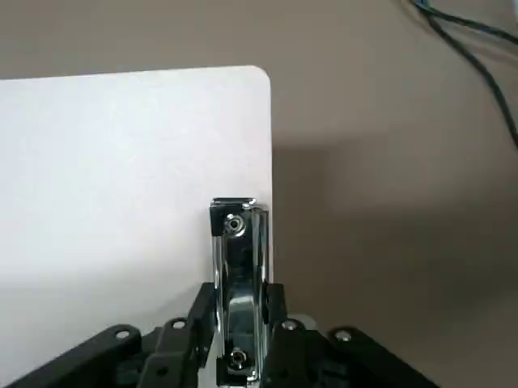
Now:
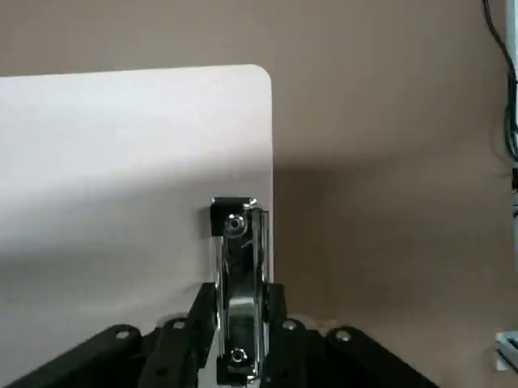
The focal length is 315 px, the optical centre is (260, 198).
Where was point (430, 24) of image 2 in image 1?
[438, 149]
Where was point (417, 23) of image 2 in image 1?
[419, 149]
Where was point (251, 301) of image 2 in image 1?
moved
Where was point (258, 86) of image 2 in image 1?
moved
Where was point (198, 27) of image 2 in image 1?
hidden
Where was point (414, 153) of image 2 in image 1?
[438, 316]
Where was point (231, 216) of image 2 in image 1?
moved
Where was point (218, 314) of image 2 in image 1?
moved
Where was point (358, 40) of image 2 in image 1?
[343, 174]
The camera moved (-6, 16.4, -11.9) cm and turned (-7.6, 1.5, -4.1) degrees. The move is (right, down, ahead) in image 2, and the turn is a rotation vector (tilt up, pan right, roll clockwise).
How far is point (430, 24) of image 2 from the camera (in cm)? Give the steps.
Same point in image 1: (438, 149)
Lens distortion: small
Corrected for the turn = (438, 149) rotated by (7.6, -1.5, 4.1) degrees = (436, 119)
Shift in y = 119 − 24 = 95 px
Pixels from centre = 119 − 198 = -79 px
Depth = (focal length × move down − pixels from centre × move ahead) / shift = (315 × 16.4 − (-79) × (-11.9)) / 95 = (5166 − 940.1) / 95 = 4225.9 / 95 = 44.5 cm
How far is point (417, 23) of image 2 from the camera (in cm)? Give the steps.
Same point in image 1: (419, 149)
Lens distortion: small
Corrected for the turn = (419, 149) rotated by (7.6, -1.5, 4.1) degrees = (418, 118)
Shift in y = 118 − 23 = 95 px
Pixels from centre = 118 − 198 = -80 px
Depth = (focal length × move down − pixels from centre × move ahead) / shift = (315 × 16.4 − (-80) × (-11.9)) / 95 = (5166 − 952) / 95 = 4214 / 95 = 44.4 cm
